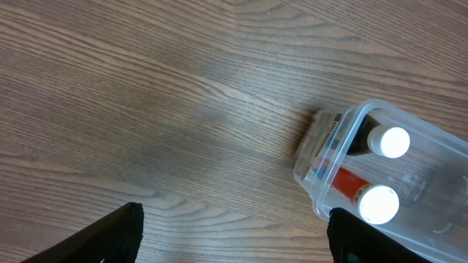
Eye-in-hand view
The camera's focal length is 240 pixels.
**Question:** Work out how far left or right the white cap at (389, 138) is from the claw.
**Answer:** right 14.3 cm

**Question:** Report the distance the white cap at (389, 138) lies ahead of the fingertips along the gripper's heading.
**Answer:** 12.2 cm

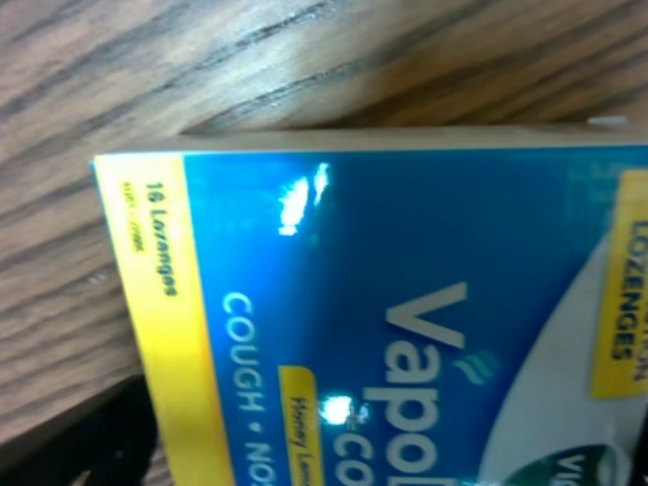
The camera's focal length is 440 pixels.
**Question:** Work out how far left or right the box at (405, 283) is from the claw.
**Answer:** right 0.7 cm

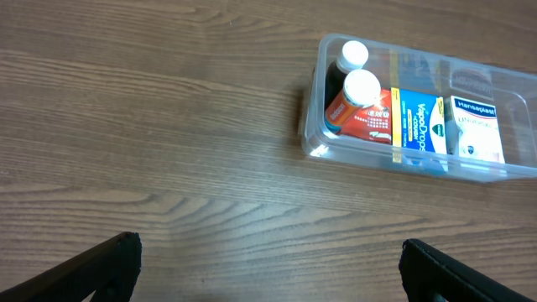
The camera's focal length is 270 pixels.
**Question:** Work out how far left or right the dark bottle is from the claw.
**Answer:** right 8.6 cm

